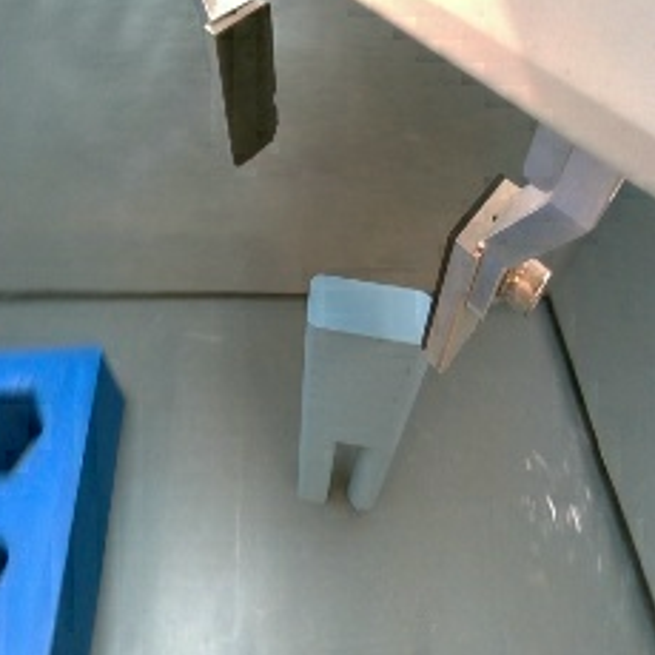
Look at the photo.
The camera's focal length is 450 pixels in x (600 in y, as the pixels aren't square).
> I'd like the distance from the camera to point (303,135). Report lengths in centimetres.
33.0cm
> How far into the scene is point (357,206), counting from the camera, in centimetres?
34.3cm
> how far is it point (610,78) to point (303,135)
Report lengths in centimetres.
28.5cm
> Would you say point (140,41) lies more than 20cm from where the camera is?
yep
